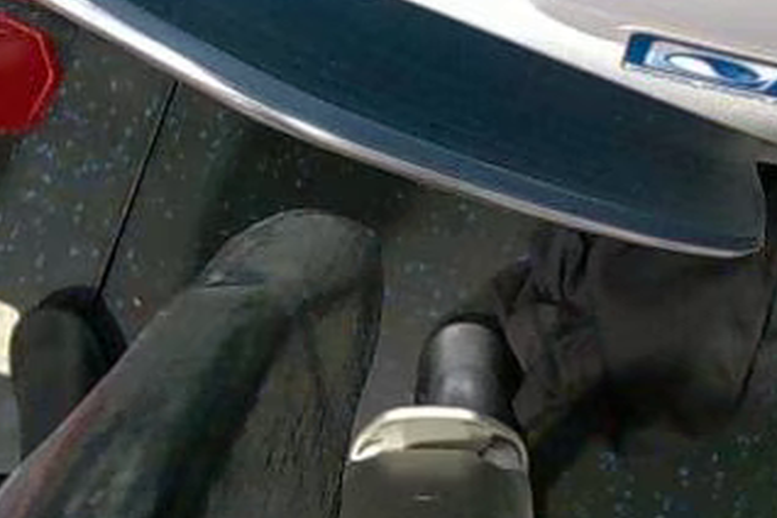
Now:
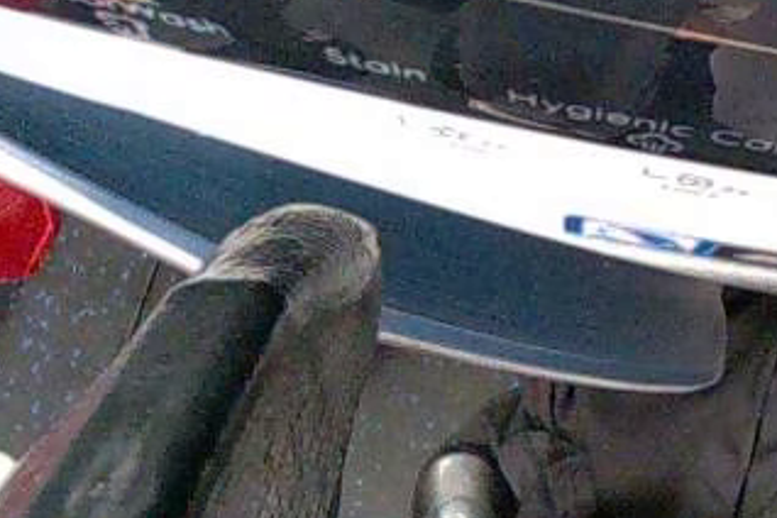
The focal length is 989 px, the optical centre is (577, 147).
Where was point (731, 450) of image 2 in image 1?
[741, 331]
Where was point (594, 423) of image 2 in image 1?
[604, 299]
